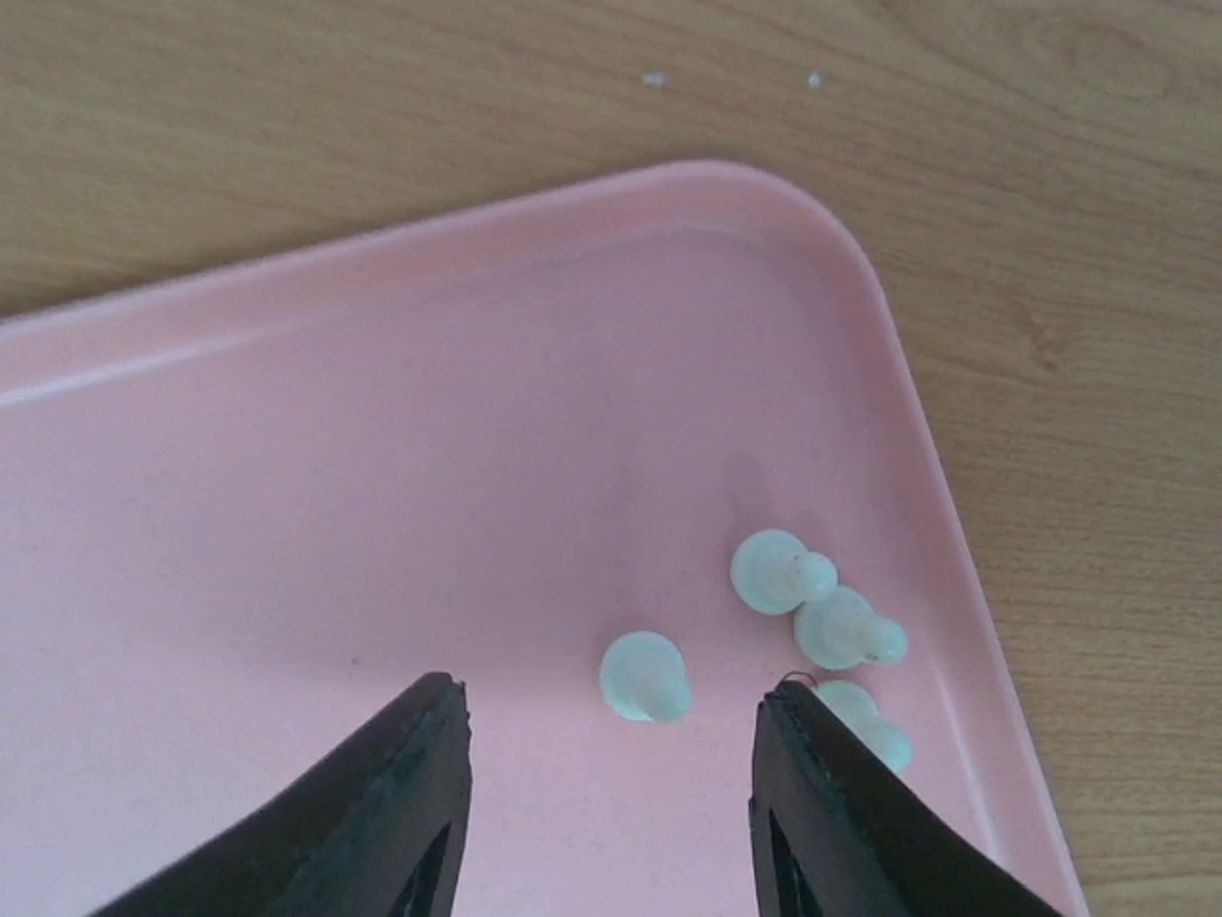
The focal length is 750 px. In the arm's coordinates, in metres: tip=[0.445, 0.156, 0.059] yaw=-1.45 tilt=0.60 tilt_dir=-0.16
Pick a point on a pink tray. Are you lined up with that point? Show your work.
Pink tray: pixel (382, 480)
Going straight down, the gripper lands at: (579, 670)
Error right in the picture ≈ -0.036 m
Error up in the picture ≈ 0.034 m
Picture right, in the arm's axes = (cos(yaw), sin(yaw)) = (cos(-1.45), sin(-1.45)) = (0.121, -0.993)
Picture up, in the arm's axes = (-sin(yaw), cos(yaw)) = (0.993, 0.121)
Move = error right * picture right + error up * picture up = -0.036 * (0.121, -0.993) + 0.034 * (0.993, 0.121) = (0.029, 0.040) m
New position = tip + move = (0.445, 0.156) + (0.029, 0.040) = (0.474, 0.196) m
Length of the move = sqrt(0.029^2 + 0.040^2) = 0.049 m
Lined up (within 0.02 m)? 0.049 >= 0.02, so no
